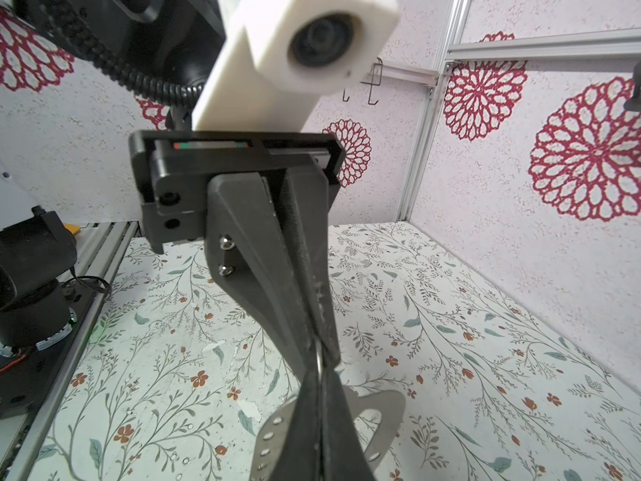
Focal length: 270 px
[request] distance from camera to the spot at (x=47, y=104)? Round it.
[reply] Approx. 48 cm.
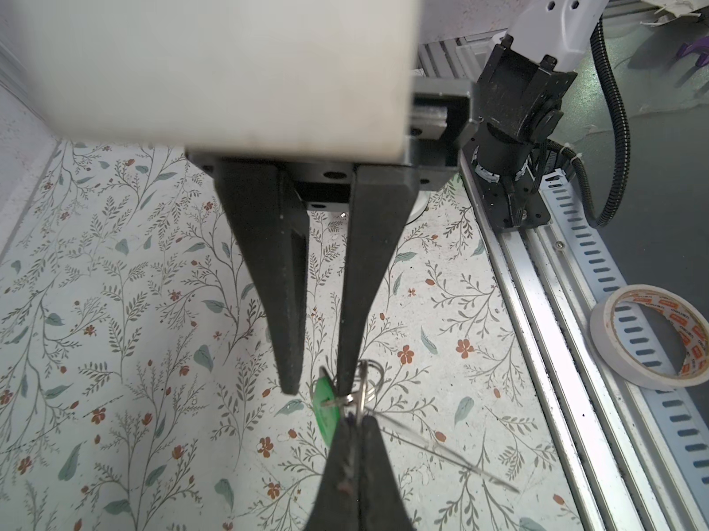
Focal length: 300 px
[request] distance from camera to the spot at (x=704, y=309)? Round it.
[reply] Approx. 31 cm.
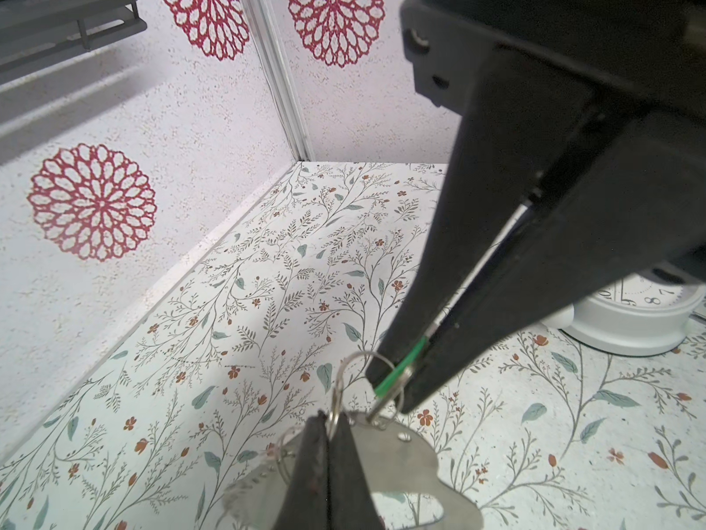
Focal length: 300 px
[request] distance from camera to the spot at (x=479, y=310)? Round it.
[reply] Approx. 7 cm.
